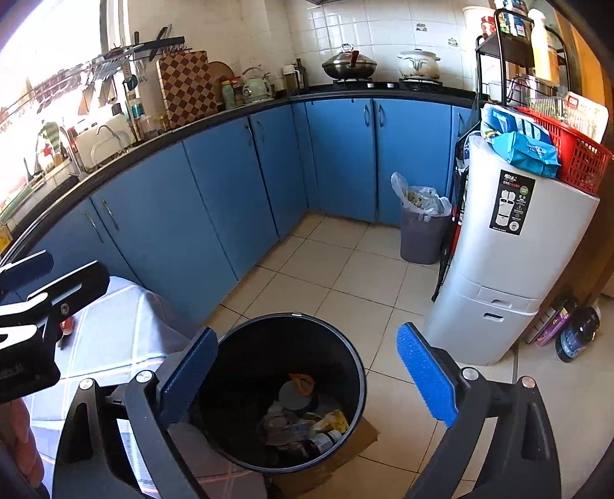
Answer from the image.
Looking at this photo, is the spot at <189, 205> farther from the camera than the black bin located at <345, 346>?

Yes.

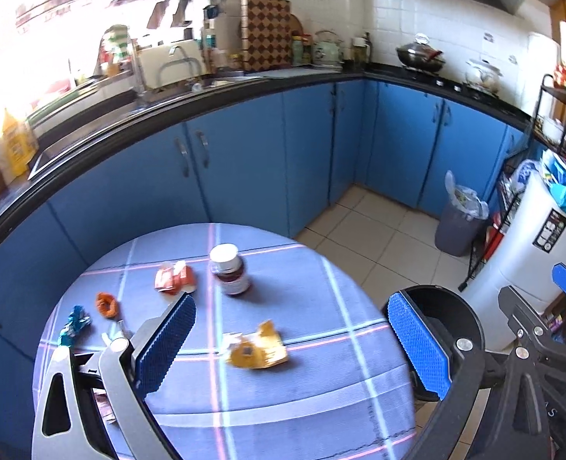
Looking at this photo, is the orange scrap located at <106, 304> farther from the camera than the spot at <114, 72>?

No.

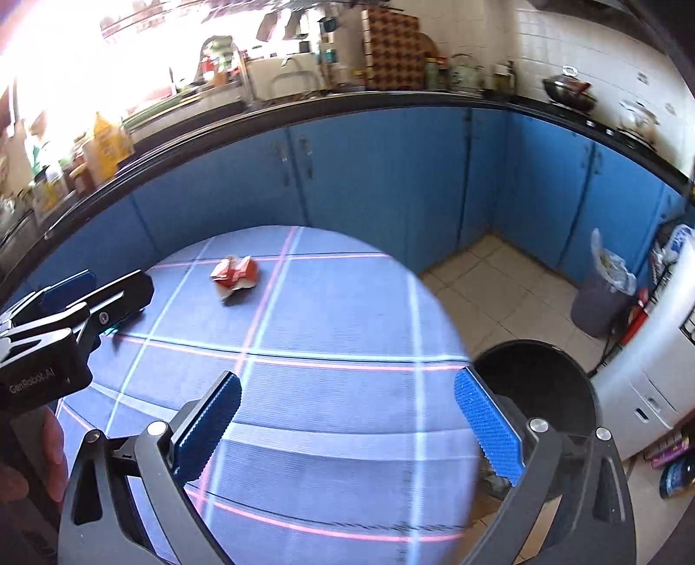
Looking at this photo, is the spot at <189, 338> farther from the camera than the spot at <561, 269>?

No.

